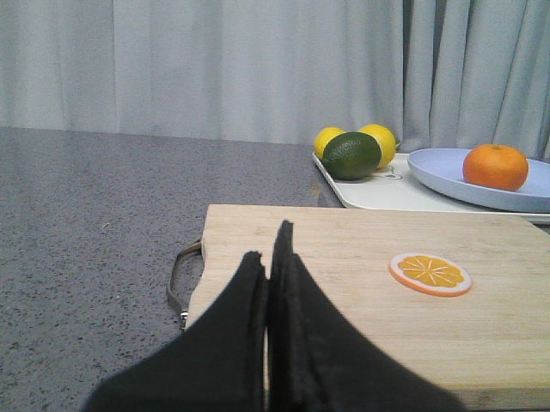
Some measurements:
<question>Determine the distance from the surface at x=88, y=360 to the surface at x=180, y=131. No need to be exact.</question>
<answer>0.57 meters</answer>
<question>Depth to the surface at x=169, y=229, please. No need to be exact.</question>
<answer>0.40 meters</answer>
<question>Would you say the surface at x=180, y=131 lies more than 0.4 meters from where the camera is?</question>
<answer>Yes</answer>
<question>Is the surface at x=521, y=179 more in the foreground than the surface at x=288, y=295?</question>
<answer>No</answer>
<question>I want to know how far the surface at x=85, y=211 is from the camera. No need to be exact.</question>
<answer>0.42 meters</answer>
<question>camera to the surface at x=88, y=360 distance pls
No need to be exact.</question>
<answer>0.23 meters</answer>
